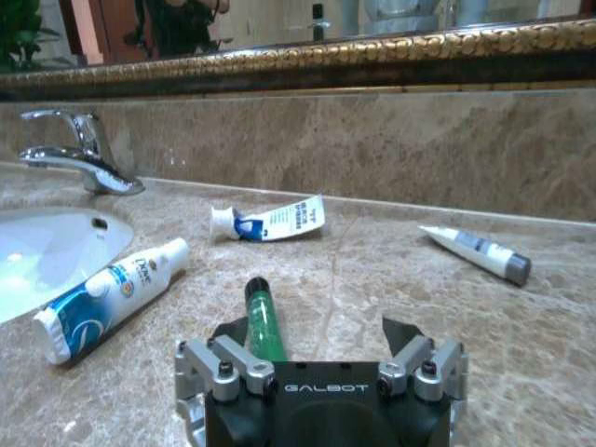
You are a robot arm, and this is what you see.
Prompt: Check: the white-and-blue toothpaste tube at <110, 291> nearer than 110 mm to camera? (Y/N)
Response: N.

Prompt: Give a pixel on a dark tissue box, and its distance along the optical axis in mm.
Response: Not in frame.

Prompt: depth of the flattened white-and-blue tube
Response: 413 mm.

Prompt: The spot at pixel <143, 151> or the grey cap at <518, 270>, farther from camera?
Response: The spot at pixel <143, 151>.

Prompt: Find a small green tube. Give the pixel, then the depth in mm.
Response: <263, 318>, 242 mm

